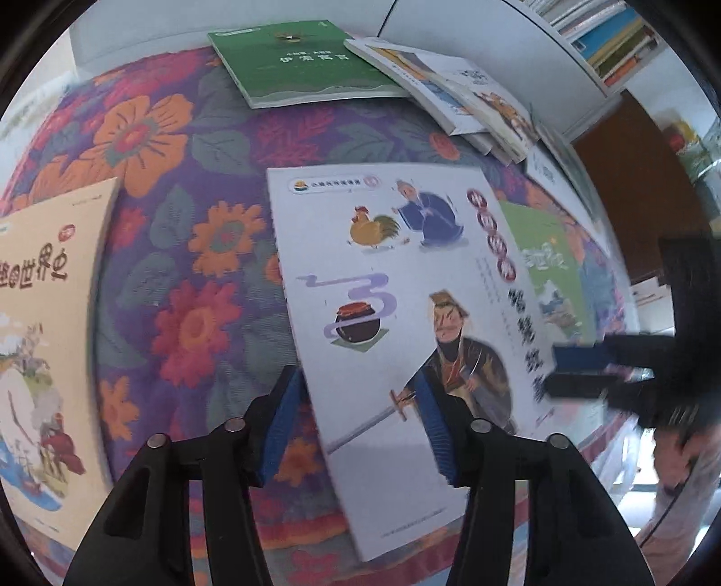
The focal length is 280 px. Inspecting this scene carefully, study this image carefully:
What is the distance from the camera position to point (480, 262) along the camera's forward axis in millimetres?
165

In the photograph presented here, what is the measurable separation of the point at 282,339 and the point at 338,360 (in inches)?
1.21

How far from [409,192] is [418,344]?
0.098 metres

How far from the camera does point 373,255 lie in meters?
0.148

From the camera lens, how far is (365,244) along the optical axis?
0.149 meters

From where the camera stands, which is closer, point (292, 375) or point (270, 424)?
point (270, 424)

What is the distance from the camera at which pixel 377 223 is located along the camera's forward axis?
0.511ft

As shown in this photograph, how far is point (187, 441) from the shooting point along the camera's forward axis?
2.63 inches

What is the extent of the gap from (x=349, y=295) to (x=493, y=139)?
0.725 ft

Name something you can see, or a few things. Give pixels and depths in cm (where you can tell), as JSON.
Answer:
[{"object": "tan book", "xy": [40, 315]}, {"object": "white picture book", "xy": [387, 288], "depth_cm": 14.4}, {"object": "dark green book", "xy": [306, 62]}, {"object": "floral cloth", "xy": [180, 235], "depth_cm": 12.8}, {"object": "green world-history book", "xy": [554, 266], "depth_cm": 21.3}]

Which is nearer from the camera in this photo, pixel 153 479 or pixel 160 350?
pixel 153 479

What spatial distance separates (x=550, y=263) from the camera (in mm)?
211

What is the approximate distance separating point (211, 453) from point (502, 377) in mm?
153

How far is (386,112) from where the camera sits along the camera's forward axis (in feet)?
0.668

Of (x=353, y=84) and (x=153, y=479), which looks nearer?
(x=153, y=479)

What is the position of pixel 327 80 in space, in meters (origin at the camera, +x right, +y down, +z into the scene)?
(-0.024, -0.179, 0.173)

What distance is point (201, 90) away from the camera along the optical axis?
0.151 metres

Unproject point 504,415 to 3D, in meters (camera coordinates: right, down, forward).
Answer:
(0.089, 0.070, 0.140)
